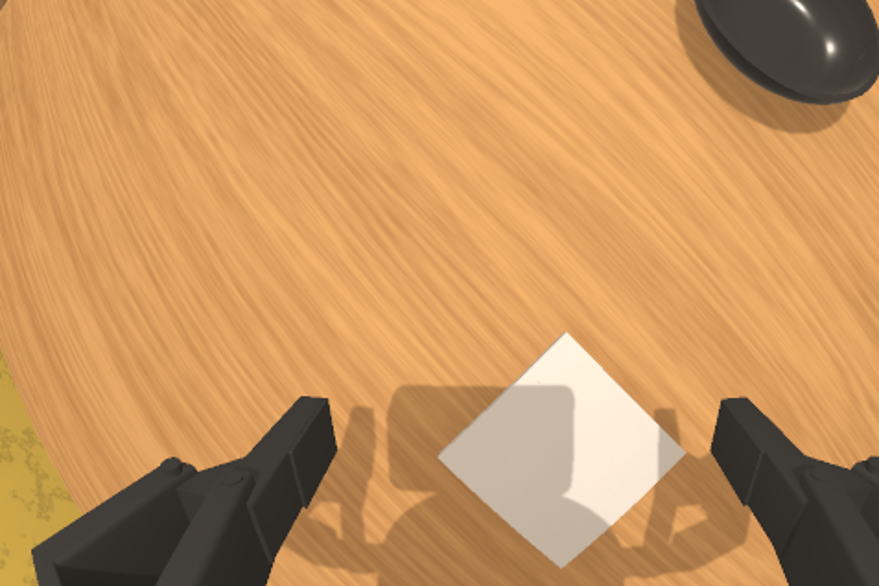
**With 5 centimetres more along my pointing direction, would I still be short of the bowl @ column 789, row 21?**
Yes.

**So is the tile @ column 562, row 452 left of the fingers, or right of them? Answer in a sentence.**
Aligning the TCP with the tile @ column 562, row 452 requires a shift to the right.

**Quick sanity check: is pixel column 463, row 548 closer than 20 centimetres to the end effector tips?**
Yes.

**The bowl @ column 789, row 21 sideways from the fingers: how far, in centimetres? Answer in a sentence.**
To be in line with the bowl @ column 789, row 21, the fingertips should slide 13.0 centimetres to the right.

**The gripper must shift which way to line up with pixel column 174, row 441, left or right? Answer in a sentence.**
The lateral correction needed for pixel column 174, row 441 is to the left.

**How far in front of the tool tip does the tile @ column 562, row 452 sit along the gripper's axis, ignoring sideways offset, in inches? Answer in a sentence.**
Only counting the approach direction, the tile @ column 562, row 452 is forward of the fingertip plane by 1.7 inches.

